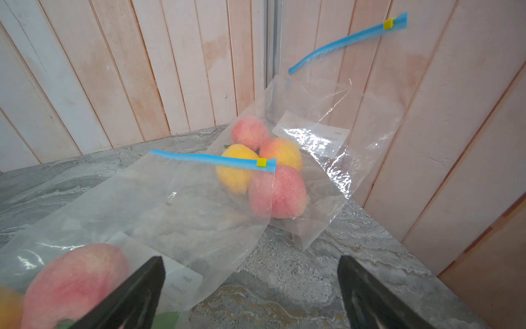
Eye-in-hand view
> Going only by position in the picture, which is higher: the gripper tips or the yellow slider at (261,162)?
the yellow slider at (261,162)
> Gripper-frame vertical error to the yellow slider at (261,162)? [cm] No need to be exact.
down: 2 cm
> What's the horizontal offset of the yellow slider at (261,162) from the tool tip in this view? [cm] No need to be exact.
right: 1 cm
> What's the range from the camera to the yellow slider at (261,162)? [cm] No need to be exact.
24 cm
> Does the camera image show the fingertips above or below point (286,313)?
above
